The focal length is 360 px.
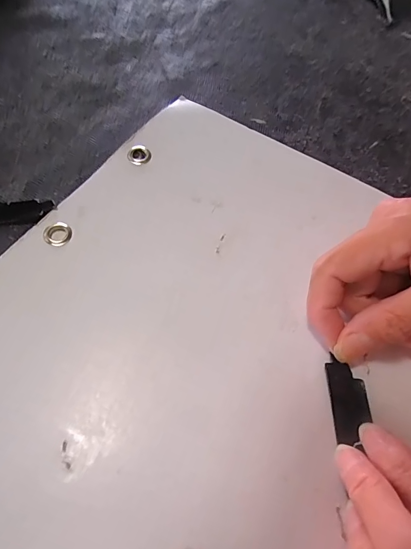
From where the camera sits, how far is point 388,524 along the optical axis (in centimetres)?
12.1

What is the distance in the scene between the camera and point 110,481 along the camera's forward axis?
15.7cm

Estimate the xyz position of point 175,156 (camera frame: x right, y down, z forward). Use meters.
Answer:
(-0.021, -0.082, 0.253)

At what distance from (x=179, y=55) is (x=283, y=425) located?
1.007ft

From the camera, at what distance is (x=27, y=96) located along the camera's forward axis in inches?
11.07

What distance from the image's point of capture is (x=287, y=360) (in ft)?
0.616

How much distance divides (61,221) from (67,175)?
0.042 m

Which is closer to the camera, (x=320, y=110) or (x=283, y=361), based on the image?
(x=283, y=361)

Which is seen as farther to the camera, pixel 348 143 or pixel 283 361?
pixel 348 143

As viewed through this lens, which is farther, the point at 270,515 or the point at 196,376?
the point at 196,376

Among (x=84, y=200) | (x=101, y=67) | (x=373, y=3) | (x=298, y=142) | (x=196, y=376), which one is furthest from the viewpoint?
(x=373, y=3)

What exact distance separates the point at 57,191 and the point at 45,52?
0.162 meters

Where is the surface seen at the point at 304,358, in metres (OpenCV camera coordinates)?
(0.051, 0.043, 0.188)

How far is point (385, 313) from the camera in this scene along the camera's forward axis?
6.71 inches

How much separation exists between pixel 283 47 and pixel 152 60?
0.121 m

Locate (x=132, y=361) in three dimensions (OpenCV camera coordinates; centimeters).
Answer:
(-3.7, 4.4, 18.6)

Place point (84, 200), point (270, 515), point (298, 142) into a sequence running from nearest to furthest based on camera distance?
point (270, 515)
point (84, 200)
point (298, 142)

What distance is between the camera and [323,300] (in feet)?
0.589

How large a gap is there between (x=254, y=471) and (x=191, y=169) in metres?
0.185

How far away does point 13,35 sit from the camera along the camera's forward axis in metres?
0.321

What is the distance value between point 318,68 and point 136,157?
189 mm

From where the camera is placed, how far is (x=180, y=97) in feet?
0.944

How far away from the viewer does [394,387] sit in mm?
186
